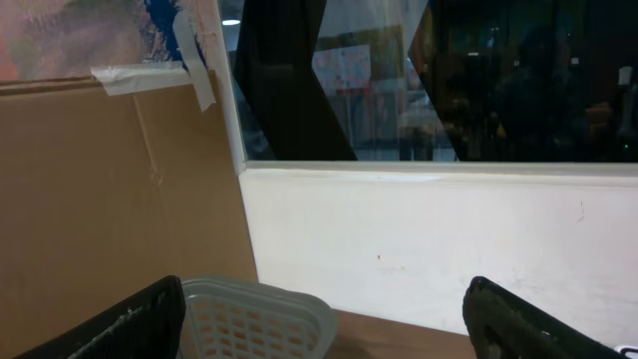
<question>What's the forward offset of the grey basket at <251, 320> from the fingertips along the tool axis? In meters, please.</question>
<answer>That'd be 0.273 m.</answer>
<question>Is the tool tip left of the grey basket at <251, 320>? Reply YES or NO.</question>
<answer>NO</answer>
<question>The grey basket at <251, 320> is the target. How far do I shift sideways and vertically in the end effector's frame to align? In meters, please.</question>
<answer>Move the gripper 0.105 m left and 0.335 m down.</answer>
